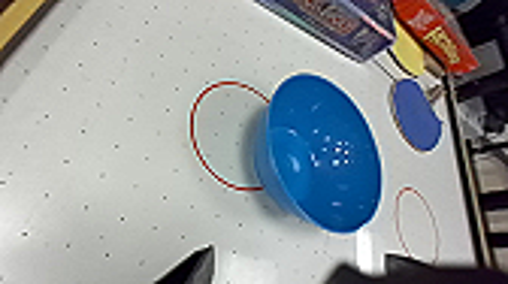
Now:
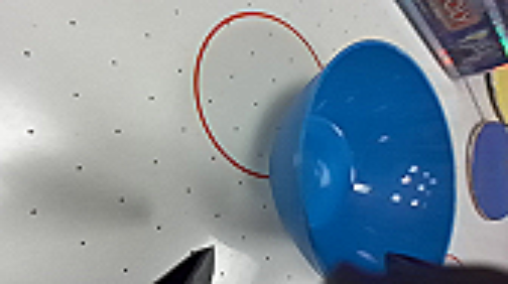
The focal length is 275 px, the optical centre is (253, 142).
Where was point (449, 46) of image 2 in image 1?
[348, 44]
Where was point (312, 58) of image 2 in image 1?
[260, 98]
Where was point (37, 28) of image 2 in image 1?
[101, 158]
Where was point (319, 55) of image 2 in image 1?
[263, 93]
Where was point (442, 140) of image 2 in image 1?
[359, 121]
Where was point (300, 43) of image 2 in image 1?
[248, 92]
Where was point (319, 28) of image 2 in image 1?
[256, 75]
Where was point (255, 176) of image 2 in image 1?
[254, 190]
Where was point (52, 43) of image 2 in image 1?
[112, 163]
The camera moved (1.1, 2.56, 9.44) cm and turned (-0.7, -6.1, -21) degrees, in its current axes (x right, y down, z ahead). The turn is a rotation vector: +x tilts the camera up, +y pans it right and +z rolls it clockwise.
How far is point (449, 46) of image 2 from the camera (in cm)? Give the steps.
Same point in image 1: (348, 44)
Lens distortion: small
With the camera's turn undone = (348, 44) rotated by (0.7, 6.1, 21) degrees = (414, 84)
Disparity in y = 84 - 46 = 38 px
Pixels from centre = 84 - 142 = -58 px
Depth = (focal length * move down - pixels from centre * move ahead) / disparity = (275 * 2.56 - (-58) * 9.44) / 38 = (704 - (-547.52)) / 38 = 1251.52 / 38 = 32.9 cm
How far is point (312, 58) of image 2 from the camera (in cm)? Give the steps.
Same point in image 1: (260, 98)
Lens distortion: small
With the camera's turn undone = (260, 98) rotated by (0.7, 6.1, 21) degrees = (305, 105)
Disparity in y = 105 - 58 = 47 px
Pixels from centre = 105 - 142 = -37 px
Depth = (focal length * move down - pixels from centre * move ahead) / disparity = (275 * 2.56 - (-37) * 9.44) / 47 = (704 - (-349.28)) / 47 = 1053.28 / 47 = 22.4 cm
